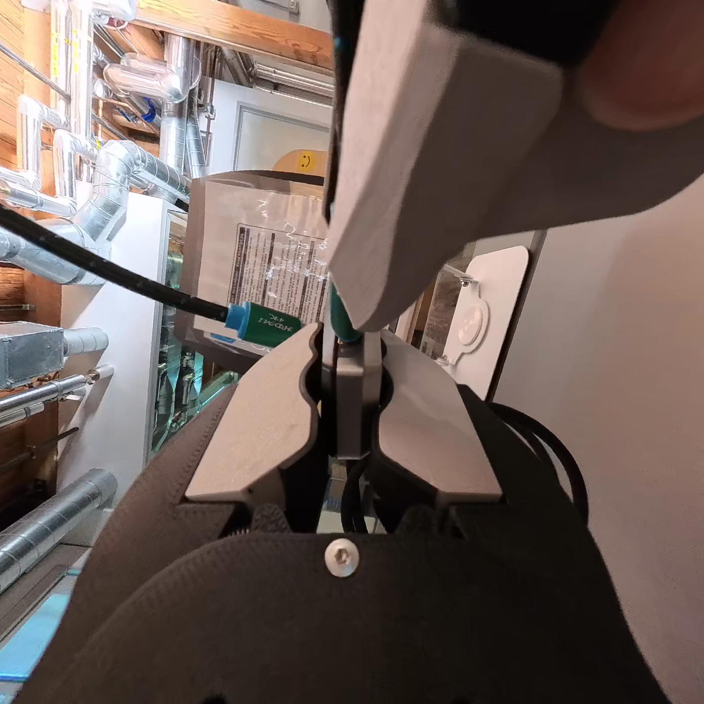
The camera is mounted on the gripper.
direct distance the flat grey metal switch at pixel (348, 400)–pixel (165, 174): 330 cm.
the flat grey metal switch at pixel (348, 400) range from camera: 8 cm.
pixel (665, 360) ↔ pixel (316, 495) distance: 25 cm.
